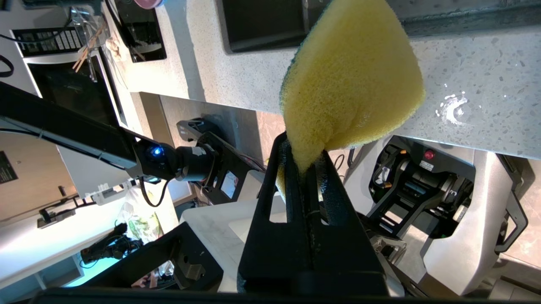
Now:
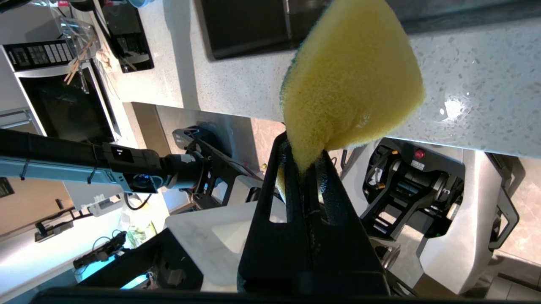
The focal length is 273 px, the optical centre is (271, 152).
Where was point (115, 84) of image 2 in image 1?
[124, 73]
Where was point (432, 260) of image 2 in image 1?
[436, 261]
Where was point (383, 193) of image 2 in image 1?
[390, 192]
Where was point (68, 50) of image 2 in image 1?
[77, 38]
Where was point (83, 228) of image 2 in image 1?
[85, 216]
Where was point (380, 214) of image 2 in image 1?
[386, 213]
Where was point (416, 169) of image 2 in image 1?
[425, 169]
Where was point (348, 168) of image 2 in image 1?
[355, 166]
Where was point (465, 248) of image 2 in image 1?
[470, 251]
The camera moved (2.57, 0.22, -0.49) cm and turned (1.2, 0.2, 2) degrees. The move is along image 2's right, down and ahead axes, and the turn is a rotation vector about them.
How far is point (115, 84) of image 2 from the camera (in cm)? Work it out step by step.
Match in image 1: (124, 73)
Lens distortion: small
Corrected for the turn = (124, 73) rotated by (-1.2, -0.2, -2) degrees = (121, 84)
Disparity in x = 121 - 115 = 6 px, too small to triangulate
Depth ≈ 109.9 cm
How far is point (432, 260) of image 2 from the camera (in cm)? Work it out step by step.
Match in image 1: (436, 261)
Lens distortion: small
Corrected for the turn = (436, 261) rotated by (-1.2, -0.2, -2) degrees = (440, 262)
Disparity in x = 440 - 432 = 8 px, too small to triangulate
Depth ≈ 98.7 cm
